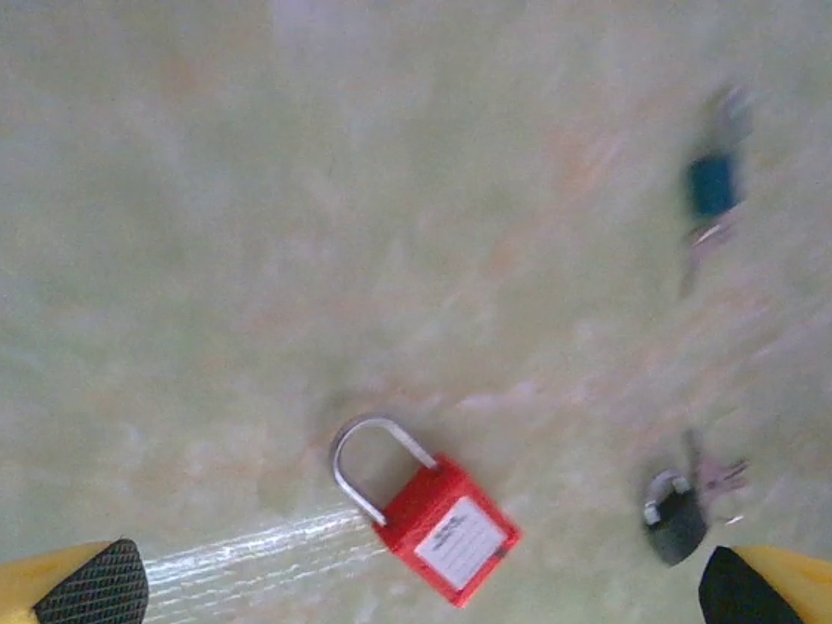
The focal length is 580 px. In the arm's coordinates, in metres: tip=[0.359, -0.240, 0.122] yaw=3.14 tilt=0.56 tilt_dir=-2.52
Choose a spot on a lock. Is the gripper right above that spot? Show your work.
Lock: pixel (448, 531)
Spot straight below the gripper: (271, 384)
Error right in the picture: about 0.058 m
Error up in the picture: about -0.057 m
Picture right, in the arm's axes = (cos(yaw), sin(yaw)) = (cos(3.14), sin(3.14)) = (-1.000, 0.002)
Picture up, in the arm's axes = (-sin(yaw), cos(yaw)) = (-0.002, -1.000)
Move = error right * picture right + error up * picture up = 0.058 * (-1.000, 0.002) + (-0.057) * (-0.002, -1.000) = (-0.058, 0.057) m
Goal = tip + move = (0.359, -0.240) + (-0.058, 0.057) = (0.301, -0.183) m
Distance to move = sqrt((-0.058)^2 + 0.057^2) = 0.081 m
Lined up (within 0.02 m)? 0.081 >= 0.02, so no
